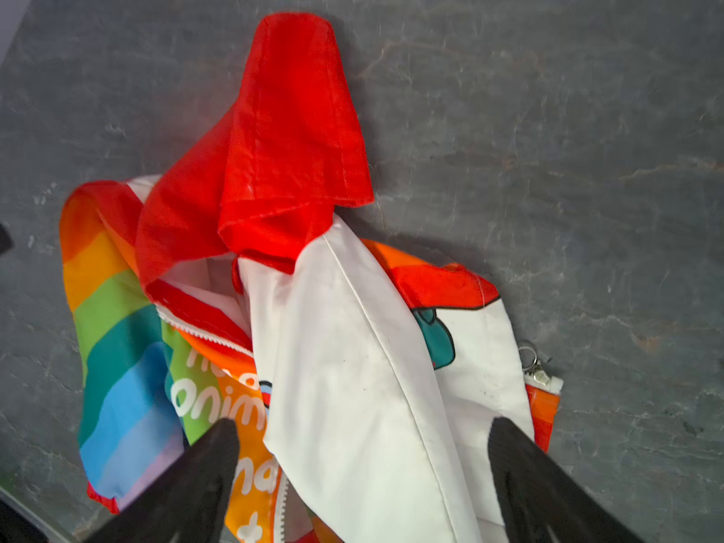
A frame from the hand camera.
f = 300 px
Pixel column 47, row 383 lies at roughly 345mm from the camera.
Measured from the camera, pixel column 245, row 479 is 230mm away.
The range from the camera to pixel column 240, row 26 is 338mm.
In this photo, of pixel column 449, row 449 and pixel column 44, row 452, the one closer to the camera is pixel column 449, row 449.
